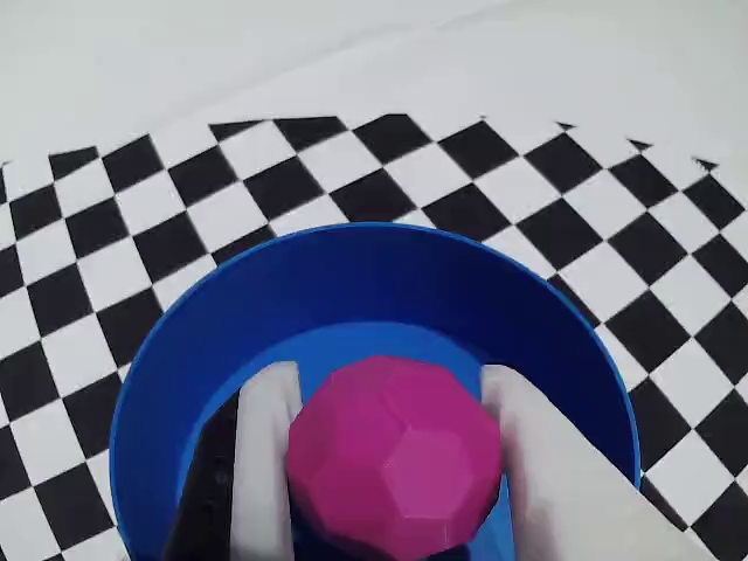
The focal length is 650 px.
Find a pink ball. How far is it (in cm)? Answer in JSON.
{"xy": [393, 461], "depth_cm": 8.3}
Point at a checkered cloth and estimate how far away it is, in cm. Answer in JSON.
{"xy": [632, 227], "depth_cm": 18.8}
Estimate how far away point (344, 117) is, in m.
0.208
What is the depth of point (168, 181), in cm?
19.0
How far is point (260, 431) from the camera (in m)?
0.093
